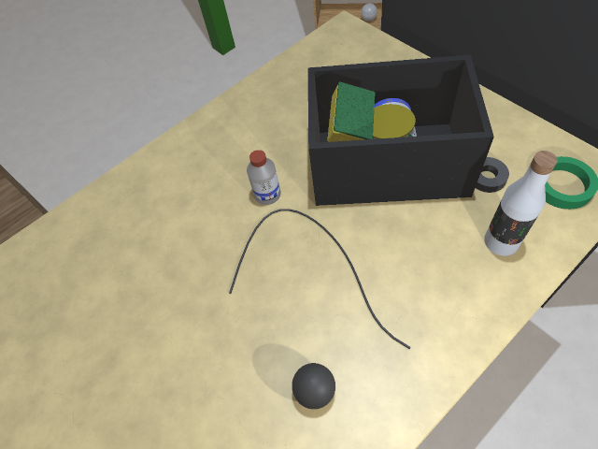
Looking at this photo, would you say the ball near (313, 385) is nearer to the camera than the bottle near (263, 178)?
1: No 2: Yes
2: Yes
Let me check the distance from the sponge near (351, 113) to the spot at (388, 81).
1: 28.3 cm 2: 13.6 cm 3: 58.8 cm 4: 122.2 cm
2: 13.6 cm
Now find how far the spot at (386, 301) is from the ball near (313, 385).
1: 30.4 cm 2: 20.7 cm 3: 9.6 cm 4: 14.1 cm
2: 20.7 cm
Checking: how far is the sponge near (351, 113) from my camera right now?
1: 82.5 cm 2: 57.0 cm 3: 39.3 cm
1: 82.5 cm
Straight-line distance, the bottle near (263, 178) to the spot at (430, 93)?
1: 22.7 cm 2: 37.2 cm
2: 37.2 cm
